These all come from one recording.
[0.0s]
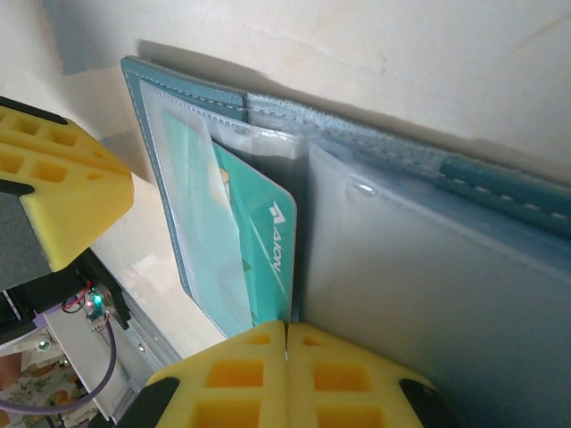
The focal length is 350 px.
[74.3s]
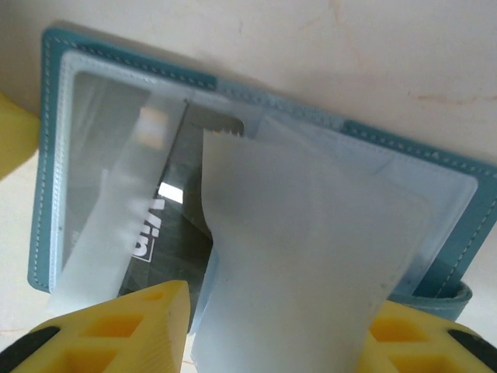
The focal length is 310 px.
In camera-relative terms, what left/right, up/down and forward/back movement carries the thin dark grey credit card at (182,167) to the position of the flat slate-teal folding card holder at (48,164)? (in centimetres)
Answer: Left 5.2 centimetres / up 0.2 centimetres / forward 1.0 centimetres.
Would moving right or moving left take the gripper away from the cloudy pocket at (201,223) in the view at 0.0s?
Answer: Right.
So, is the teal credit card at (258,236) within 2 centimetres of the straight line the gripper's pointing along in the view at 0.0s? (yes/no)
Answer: No.
